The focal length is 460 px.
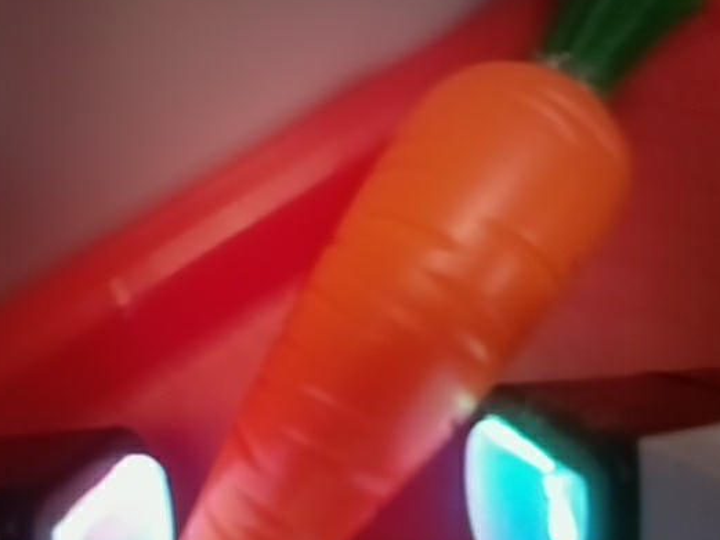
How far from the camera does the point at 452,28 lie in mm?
94

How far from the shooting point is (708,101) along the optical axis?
96mm

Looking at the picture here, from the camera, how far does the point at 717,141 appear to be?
0.094 m

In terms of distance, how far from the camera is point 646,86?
0.096 metres

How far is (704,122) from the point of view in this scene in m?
0.095
